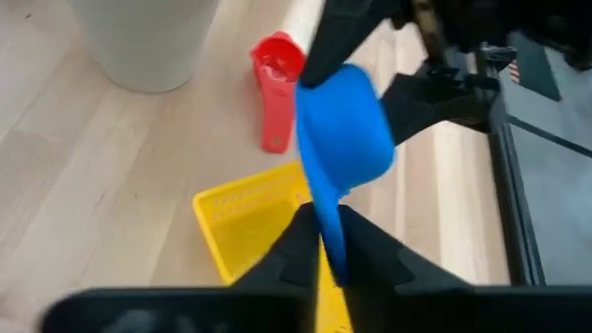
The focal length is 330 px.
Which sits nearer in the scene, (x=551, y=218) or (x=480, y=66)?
(x=480, y=66)

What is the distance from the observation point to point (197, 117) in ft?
1.084

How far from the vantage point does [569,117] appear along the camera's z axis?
7.939ft

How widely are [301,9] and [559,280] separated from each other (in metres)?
1.954

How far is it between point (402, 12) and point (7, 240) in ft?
0.999

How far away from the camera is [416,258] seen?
0.238 feet

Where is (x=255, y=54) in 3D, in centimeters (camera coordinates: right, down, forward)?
(-4.3, -11.9, 35.0)

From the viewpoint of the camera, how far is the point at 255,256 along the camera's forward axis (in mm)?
288

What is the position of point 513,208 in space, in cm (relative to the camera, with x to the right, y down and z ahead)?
(28.1, 5.4, 41.5)

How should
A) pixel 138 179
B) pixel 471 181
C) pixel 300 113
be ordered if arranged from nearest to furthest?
pixel 300 113 → pixel 138 179 → pixel 471 181

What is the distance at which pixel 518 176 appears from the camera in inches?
17.46

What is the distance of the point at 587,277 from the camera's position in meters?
1.718

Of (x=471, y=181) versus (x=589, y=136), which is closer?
(x=471, y=181)

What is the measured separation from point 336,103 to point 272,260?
89 mm

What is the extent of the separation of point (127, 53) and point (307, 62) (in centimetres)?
18.8

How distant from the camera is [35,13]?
1.036 ft

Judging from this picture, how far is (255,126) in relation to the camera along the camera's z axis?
350 millimetres

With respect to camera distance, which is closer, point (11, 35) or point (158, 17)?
point (158, 17)

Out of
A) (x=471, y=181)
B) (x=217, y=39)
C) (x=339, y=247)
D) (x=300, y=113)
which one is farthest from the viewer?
(x=471, y=181)

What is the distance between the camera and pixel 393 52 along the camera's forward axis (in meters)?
0.496

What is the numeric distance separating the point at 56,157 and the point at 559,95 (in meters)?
3.228

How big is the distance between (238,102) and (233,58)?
60 mm

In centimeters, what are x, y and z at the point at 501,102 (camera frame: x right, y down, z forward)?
(13.1, -4.1, 20.6)
